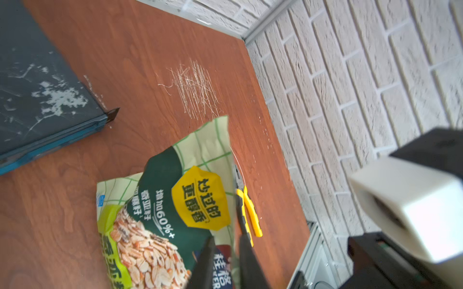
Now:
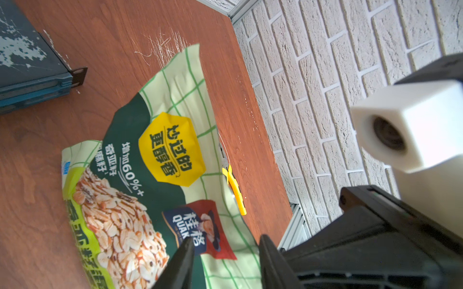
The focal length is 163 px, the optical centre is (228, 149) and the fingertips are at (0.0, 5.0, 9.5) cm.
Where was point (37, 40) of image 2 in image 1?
[81, 89]
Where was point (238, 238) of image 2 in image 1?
out of view
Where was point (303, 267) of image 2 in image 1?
out of view
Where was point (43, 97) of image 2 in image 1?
[83, 135]
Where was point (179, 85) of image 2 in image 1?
[209, 148]
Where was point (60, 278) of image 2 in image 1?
out of view
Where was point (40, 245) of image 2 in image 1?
[76, 272]
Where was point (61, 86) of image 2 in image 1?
[97, 125]
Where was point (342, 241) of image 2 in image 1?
out of view
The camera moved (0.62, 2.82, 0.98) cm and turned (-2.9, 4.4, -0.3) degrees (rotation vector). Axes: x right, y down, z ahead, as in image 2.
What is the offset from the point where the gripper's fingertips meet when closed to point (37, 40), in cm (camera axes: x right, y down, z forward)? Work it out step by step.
Match in image 1: (81, 89)
Lens distortion: small
Without the rotation = (81, 89) rotated by (2.9, -4.4, 0.3) degrees = (53, 73)
Disparity in y = 73 − 40 = 33 px
Pixels from centre = 73 − 149 = -76 px
Depth = (focal length × move down − pixels from centre × move ahead) / disparity = (163 × 2.82 − (-76) × 0.98) / 33 = (459.66 − (-74.48)) / 33 = 534.14 / 33 = 16.2 cm
Right of the camera ≈ -19.0 cm
Down from the camera ≈ -10.2 cm
From the fingertips = (right, down, depth) − fingertips = (-19.0, -10.2, 16.2) − (0.0, 5.0, 9.5) = (-19.0, -15.2, 6.7) cm
Between the fingers? no
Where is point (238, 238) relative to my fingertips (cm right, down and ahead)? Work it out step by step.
Match in image 1: out of view, so can't triangulate
Estimated depth ≈ 9.9 cm
Right of the camera ≈ 0.7 cm
Down from the camera ≈ 5.1 cm
From the fingertips = (right, down, depth) − fingertips = (0.7, 5.1, 9.9) − (0.0, 5.0, 9.5) = (0.7, 0.1, 0.4) cm
Between the fingers? yes
